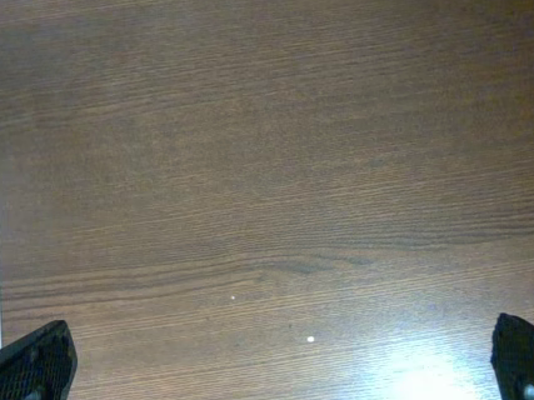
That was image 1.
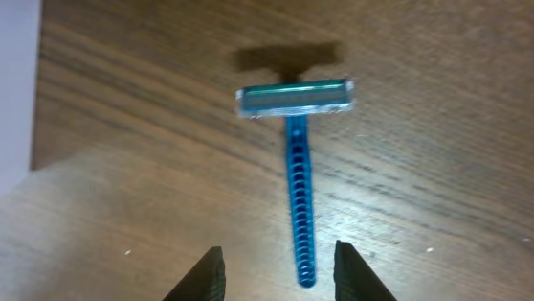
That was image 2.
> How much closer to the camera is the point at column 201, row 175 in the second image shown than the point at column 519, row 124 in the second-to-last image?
22.4 centimeters
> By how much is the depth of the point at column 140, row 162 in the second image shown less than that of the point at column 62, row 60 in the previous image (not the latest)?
22.4 centimeters
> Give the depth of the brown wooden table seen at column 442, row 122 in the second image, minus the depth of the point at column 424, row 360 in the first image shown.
-23.4 centimeters
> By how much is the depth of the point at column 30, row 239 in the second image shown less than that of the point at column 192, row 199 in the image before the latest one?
18.5 centimeters
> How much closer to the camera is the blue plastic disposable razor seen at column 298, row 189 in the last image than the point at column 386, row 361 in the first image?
22.3 centimeters
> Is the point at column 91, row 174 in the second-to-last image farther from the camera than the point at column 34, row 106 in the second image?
yes
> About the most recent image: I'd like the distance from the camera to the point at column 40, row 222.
18.0 centimeters
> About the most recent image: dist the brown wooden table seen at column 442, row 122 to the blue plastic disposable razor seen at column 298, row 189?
6.8 centimeters
